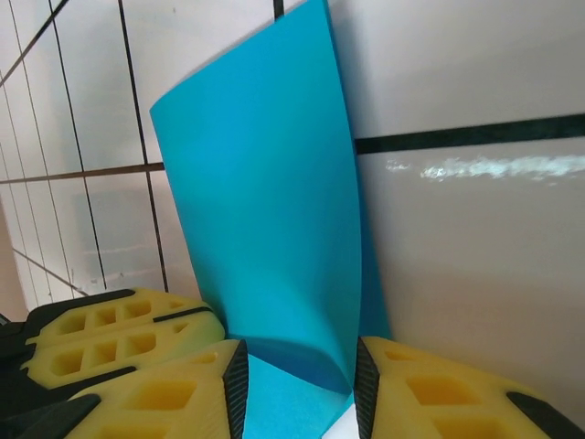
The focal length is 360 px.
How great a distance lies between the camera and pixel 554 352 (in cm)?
7.1

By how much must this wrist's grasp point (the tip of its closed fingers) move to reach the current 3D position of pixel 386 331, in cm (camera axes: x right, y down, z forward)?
(2.3, -0.5, 0.5)

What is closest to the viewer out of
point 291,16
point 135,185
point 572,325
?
point 572,325

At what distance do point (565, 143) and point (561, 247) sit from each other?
0.019 meters

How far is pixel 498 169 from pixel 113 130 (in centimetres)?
19.2

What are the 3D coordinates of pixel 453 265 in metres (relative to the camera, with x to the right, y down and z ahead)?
(0.037, 0.010, 0.081)

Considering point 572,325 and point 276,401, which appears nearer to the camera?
point 572,325

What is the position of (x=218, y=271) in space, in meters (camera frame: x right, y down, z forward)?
(-0.031, 0.020, 0.149)

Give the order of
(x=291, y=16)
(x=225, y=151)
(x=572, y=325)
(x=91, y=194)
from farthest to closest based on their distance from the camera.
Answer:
(x=91, y=194), (x=225, y=151), (x=291, y=16), (x=572, y=325)

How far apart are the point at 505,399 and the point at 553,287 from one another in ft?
0.078

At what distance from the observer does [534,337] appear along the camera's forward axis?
0.238ft

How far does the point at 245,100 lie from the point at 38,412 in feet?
0.370

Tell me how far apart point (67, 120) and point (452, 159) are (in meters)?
0.263

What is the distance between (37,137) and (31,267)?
23.2cm

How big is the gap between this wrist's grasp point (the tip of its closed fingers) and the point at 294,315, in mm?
27

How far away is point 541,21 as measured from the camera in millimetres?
62

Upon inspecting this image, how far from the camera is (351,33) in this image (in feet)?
0.286

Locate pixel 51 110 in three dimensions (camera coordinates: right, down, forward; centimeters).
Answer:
(-18.1, -8.5, 26.9)

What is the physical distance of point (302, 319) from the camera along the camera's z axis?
11.8 cm

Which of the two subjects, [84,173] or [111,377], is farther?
[84,173]

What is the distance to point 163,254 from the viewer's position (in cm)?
18.4

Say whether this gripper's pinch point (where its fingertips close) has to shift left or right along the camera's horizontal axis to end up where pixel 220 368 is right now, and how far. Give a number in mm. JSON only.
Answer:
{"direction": "left", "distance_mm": 17}

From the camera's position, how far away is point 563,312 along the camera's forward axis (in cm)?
6.8

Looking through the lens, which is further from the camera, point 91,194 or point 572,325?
point 91,194

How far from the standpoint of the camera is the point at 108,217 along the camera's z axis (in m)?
0.229

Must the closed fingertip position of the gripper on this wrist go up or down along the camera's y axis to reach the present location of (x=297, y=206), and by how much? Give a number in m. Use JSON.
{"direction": "up", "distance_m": 0.040}

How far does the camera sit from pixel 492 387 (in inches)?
2.53
